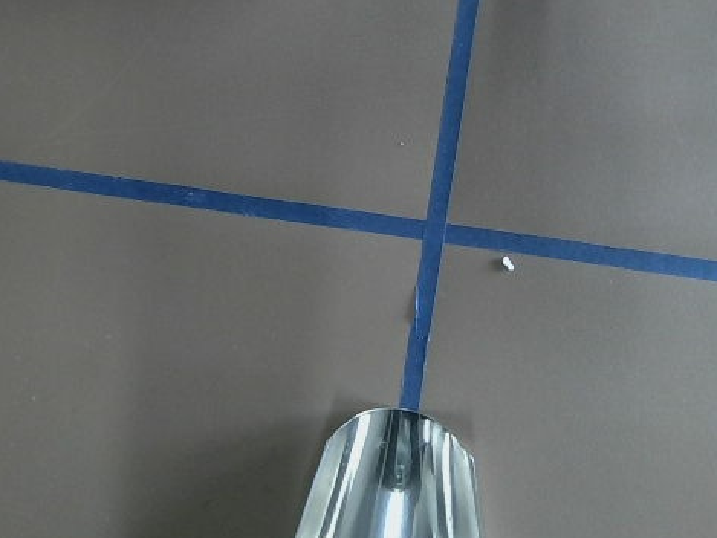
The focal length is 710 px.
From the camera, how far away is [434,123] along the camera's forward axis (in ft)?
1.15

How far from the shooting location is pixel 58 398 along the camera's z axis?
14.17 inches

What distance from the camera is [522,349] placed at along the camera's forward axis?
1.145ft

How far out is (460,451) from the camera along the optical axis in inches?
13.63

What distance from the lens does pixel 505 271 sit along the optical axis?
0.35 metres

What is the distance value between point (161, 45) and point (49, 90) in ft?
0.20

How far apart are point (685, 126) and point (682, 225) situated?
50 millimetres

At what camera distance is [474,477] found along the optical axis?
347mm

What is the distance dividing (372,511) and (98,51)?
10.29 inches

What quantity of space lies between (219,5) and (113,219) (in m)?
0.12

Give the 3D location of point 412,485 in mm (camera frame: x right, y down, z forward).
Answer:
(25, 102, 337)

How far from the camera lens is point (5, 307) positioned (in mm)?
361

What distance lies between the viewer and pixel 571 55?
0.35m

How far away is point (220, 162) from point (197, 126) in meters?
0.02

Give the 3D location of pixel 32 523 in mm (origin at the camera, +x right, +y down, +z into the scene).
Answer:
(-160, 125, 361)

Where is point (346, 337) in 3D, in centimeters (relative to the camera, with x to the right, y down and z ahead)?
(-0.6, 3.4, 35.3)

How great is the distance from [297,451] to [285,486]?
0.02 m

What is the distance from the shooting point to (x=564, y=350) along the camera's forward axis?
348 mm
